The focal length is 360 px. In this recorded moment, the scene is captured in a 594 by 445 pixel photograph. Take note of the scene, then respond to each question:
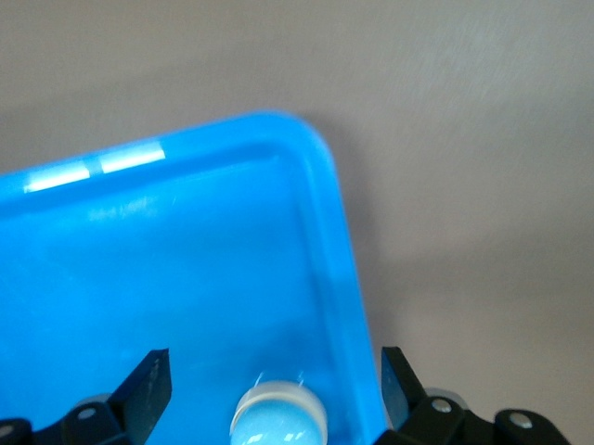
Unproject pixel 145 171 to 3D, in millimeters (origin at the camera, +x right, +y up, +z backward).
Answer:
(-86, 29, -201)

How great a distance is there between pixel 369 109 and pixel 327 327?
5.37 inches

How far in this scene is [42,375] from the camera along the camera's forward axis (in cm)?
25.7

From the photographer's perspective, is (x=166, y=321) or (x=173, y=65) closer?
(x=173, y=65)

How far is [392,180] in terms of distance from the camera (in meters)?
0.21

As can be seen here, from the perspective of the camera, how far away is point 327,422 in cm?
24.5

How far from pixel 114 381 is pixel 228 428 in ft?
0.29

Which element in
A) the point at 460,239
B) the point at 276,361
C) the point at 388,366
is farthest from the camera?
the point at 276,361

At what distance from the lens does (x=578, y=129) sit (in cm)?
19.9

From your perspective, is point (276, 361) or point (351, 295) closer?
point (351, 295)

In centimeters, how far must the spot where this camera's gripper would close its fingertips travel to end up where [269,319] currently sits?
7.0

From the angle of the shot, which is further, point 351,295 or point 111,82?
point 111,82

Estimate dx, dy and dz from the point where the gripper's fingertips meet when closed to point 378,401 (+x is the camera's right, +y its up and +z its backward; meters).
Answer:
(0.056, -0.043, -0.042)

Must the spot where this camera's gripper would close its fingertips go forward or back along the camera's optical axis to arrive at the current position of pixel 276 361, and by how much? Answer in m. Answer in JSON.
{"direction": "forward", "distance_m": 0.075}

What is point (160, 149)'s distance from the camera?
187mm

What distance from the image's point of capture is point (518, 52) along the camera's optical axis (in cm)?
19.4

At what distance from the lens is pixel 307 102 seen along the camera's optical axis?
209mm

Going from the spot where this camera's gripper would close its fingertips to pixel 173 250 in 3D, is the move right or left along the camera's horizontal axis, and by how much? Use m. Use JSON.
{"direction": "left", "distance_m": 0.070}

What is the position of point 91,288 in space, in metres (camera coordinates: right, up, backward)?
(-0.139, -0.044, -0.239)

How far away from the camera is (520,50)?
0.19m

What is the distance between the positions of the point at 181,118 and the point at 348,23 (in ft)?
0.37

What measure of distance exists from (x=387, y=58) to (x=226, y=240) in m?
0.14

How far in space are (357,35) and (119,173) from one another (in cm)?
15.4

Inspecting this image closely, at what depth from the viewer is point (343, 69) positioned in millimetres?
204

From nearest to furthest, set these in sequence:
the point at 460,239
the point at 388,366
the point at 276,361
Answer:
the point at 388,366 < the point at 460,239 < the point at 276,361

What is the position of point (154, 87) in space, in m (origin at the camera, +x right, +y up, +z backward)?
(-0.087, 0.082, -0.215)

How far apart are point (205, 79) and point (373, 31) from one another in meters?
0.10
